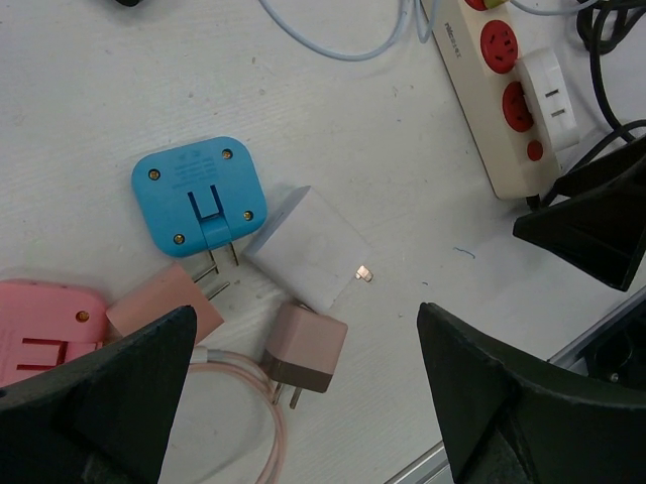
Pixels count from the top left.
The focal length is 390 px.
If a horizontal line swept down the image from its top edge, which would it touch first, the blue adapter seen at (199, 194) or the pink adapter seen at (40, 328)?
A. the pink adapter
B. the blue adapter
B.
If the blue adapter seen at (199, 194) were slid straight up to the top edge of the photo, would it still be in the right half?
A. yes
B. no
B.
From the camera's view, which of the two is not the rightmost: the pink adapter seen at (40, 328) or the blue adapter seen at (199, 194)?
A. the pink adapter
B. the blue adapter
A.
